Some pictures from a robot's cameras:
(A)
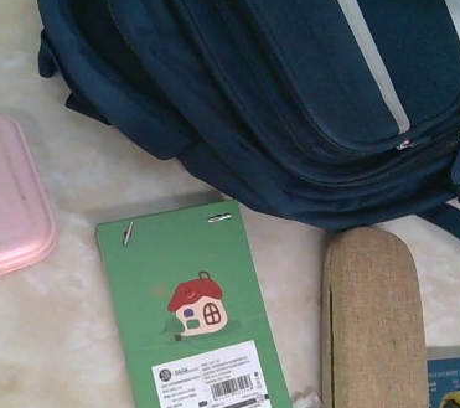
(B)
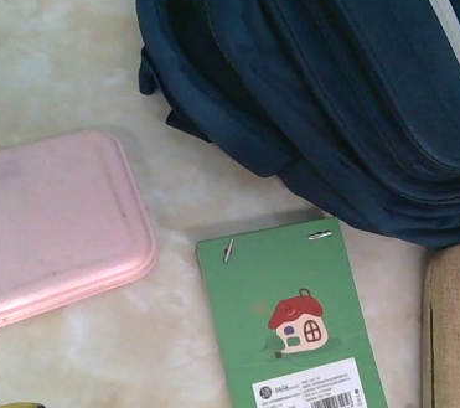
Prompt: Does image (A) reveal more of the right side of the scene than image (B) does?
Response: Yes.

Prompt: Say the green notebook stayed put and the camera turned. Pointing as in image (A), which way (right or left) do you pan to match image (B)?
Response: Left.

